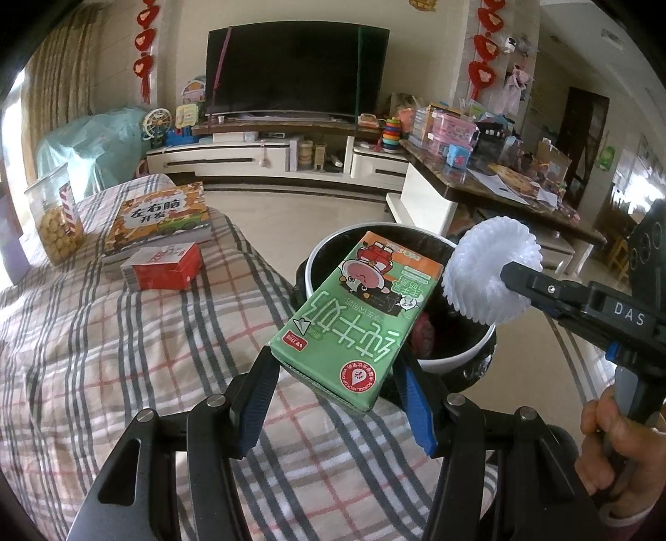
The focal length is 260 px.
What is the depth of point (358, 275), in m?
0.12
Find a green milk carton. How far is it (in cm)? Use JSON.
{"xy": [341, 344], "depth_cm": 10.1}
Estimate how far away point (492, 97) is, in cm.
124.7
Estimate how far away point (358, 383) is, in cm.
9.0
